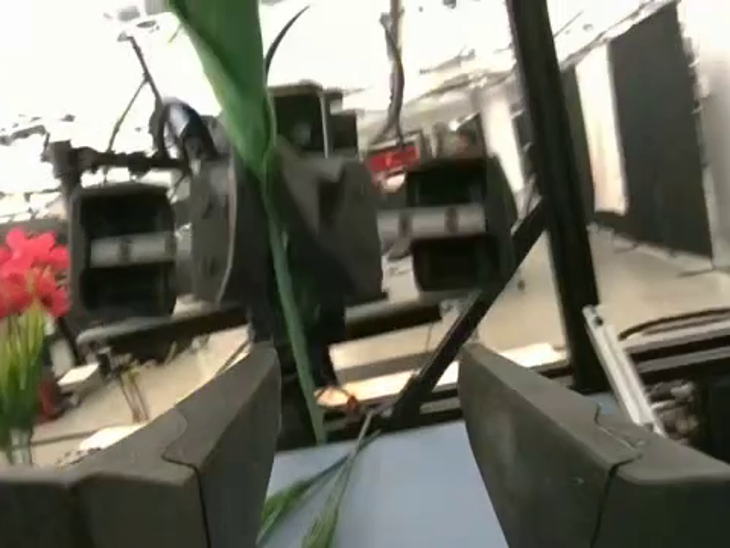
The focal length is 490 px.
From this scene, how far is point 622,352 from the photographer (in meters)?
0.542

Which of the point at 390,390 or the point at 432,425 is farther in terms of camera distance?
the point at 390,390

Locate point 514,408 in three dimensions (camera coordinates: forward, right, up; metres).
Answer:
(0.082, 0.024, -0.022)

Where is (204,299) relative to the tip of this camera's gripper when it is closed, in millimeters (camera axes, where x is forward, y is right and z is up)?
(76, -64, 10)

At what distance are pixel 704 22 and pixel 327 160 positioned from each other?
13.623ft

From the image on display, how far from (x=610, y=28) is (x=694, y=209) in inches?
58.95

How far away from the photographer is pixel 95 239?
20.5 cm

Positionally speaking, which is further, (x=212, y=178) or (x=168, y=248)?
(x=168, y=248)

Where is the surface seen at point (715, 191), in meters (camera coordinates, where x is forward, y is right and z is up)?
(3.525, 2.375, 0.564)

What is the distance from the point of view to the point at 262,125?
12.9 centimetres

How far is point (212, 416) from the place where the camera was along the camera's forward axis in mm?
69

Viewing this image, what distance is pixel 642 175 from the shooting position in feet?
12.842

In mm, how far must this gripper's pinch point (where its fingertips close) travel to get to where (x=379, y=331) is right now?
861

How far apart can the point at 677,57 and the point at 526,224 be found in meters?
3.748

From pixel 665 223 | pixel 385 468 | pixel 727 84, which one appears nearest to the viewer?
pixel 385 468

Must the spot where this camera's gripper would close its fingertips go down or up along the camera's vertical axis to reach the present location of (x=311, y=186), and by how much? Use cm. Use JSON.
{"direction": "up", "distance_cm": 5.0}

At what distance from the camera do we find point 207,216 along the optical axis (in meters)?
0.184

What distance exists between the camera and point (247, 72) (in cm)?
11.7

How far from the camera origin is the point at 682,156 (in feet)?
11.712

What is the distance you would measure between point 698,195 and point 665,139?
47.1cm

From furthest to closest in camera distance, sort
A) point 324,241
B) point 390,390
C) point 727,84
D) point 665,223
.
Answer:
point 665,223, point 727,84, point 390,390, point 324,241

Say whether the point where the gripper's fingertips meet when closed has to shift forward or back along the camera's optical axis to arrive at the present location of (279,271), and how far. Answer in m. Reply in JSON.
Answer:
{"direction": "forward", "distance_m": 0.062}

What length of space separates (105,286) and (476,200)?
168 mm

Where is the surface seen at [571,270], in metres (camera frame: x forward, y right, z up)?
(0.565, 0.227, 0.004)

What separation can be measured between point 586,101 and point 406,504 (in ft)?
14.474

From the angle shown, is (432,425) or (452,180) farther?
(432,425)

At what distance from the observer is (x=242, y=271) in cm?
17.0
